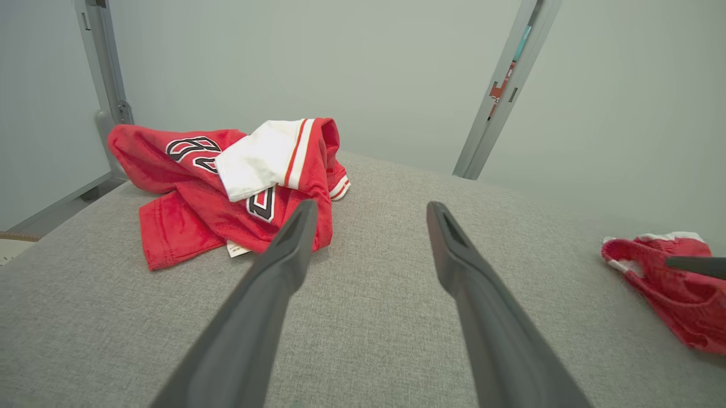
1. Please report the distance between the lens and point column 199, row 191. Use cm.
Estimated at 24.6 cm.
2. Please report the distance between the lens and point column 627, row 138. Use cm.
Estimated at 68.3 cm.
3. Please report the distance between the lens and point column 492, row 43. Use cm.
Estimated at 61.6 cm.
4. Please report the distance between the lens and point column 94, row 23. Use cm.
Estimated at 61.2 cm.
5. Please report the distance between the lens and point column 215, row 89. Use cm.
Estimated at 73.6 cm.
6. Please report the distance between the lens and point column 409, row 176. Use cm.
Estimated at 42.1 cm.
